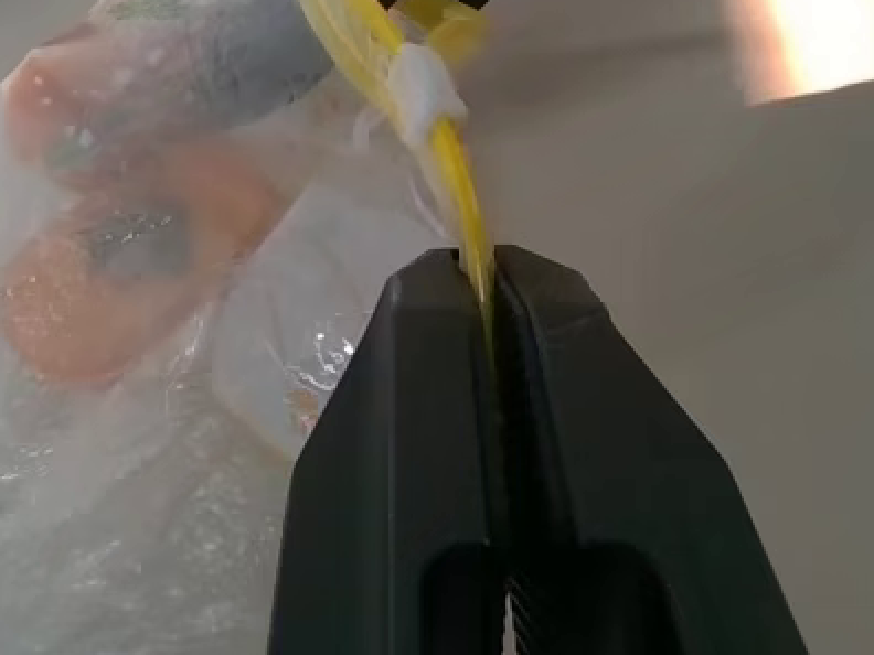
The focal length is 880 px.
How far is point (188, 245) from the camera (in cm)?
22.0
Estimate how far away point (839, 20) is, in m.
0.189
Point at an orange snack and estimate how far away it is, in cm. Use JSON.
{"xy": [146, 250], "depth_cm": 22.5}
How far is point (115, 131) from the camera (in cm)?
24.7
